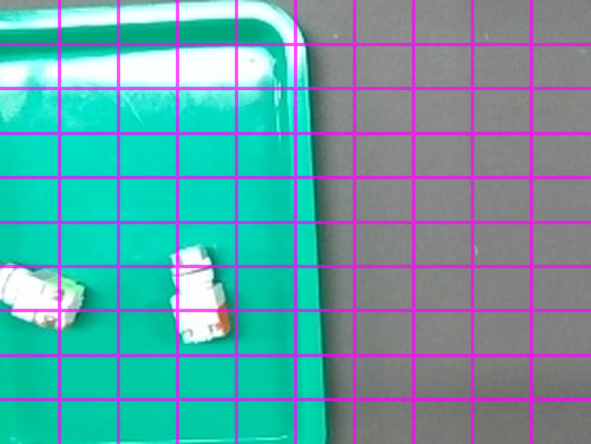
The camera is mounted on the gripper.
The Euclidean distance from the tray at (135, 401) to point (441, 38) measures 34.1 cm.
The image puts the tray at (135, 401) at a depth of 60.4 cm.
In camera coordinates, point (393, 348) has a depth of 58.5 cm.
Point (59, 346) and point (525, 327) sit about 34.2 cm from each other.
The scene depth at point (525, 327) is 57.5 cm.
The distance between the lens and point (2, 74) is 59.6 cm.
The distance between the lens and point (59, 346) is 60.6 cm.
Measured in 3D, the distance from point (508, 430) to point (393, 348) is 10.6 cm.
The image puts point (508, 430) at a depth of 58.1 cm.
